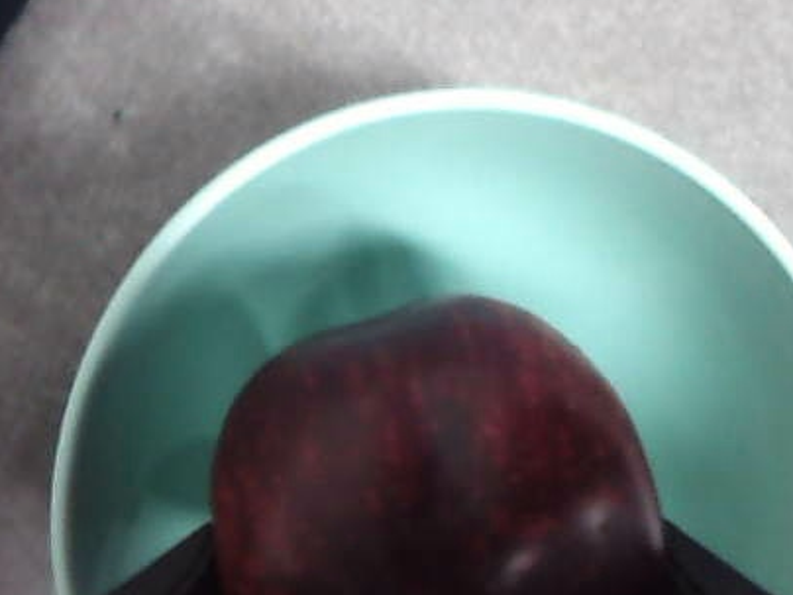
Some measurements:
- In an unaltered print of this photo, which half, left or right, should you tell a friend to check for the part of the bowl seen at <532, 201>?
[A] right
[B] left
- A
- Of the two sideways gaps around the bowl seen at <532, 201>, is the gap to the left border the smaller one?
[A] no
[B] yes
- A
